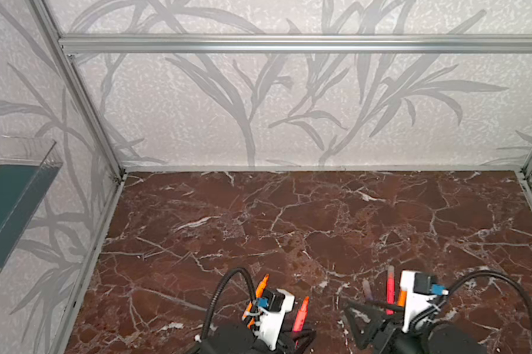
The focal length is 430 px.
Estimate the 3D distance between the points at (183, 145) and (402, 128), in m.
0.61
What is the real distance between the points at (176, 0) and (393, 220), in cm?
72.4
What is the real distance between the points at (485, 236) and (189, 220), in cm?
75.9
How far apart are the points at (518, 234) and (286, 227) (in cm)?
59.2
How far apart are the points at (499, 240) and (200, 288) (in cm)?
74.3
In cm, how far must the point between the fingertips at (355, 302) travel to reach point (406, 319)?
10.8
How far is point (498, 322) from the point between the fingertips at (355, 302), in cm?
41.0
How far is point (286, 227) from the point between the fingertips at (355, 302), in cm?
41.6
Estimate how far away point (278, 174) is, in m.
1.23
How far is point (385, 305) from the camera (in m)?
0.73
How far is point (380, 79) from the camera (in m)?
1.06
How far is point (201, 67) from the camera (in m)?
1.03
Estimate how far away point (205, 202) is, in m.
1.16
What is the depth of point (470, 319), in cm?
94.9
